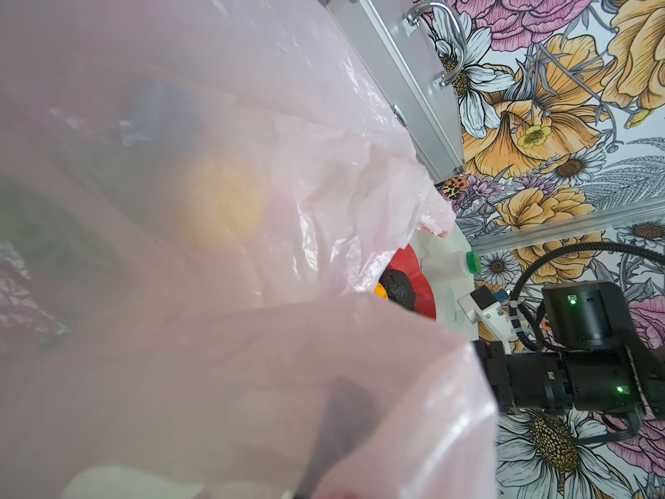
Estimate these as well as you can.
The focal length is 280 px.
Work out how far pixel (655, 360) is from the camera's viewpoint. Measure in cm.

That's 24.5 cm.

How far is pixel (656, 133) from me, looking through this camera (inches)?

About 21.6 in.

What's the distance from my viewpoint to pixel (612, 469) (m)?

The camera is 0.558 m from pixel (612, 469).

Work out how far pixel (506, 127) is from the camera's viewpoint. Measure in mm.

About 605 mm from the camera.

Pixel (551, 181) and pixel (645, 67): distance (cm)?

Close to 27.3 cm.

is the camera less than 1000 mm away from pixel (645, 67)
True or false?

true

